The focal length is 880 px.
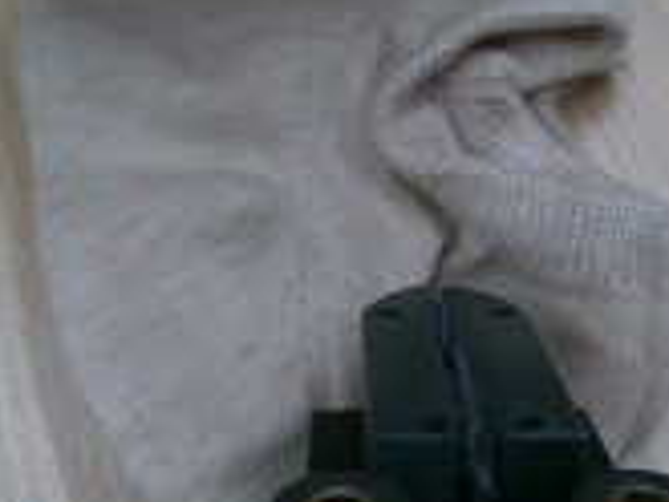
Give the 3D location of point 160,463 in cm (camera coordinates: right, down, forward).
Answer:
(-2.0, 2.5, 10.1)

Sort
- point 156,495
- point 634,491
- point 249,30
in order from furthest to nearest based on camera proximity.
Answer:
point 249,30 → point 156,495 → point 634,491

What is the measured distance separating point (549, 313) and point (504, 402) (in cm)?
3.7

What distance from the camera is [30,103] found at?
130 mm

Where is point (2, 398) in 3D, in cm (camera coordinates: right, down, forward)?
(-4.3, 1.9, 11.5)

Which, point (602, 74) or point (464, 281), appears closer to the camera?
point (464, 281)

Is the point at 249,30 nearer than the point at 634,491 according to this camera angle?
No

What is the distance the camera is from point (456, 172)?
0.352ft

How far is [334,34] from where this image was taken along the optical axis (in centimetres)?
12.6

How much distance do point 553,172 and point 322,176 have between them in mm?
29

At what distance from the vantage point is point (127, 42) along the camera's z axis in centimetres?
12.9

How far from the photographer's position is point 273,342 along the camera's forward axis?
4.12 inches

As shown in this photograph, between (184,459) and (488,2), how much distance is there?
7.3 centimetres

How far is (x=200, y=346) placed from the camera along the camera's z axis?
10.6 cm

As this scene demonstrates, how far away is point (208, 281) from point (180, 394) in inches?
0.58

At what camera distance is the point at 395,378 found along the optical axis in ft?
0.24

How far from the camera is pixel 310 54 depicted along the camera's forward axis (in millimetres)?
125

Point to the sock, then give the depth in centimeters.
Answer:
(233,184), 11.6 centimeters
